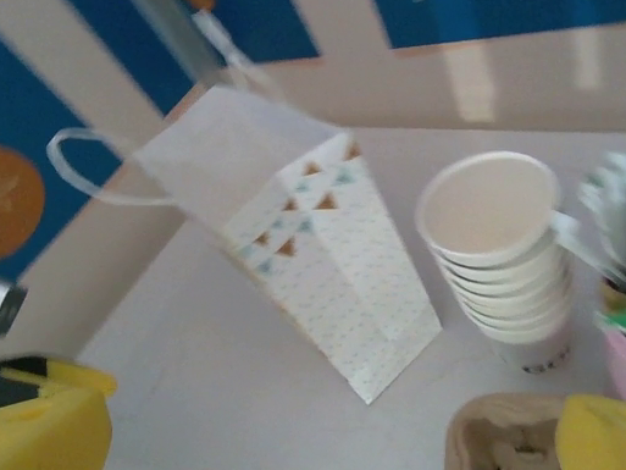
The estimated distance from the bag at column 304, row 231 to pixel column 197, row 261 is 457 millimetres.
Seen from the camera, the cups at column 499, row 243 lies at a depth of 307 millimetres.
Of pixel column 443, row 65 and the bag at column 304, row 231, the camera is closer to the bag at column 304, row 231.
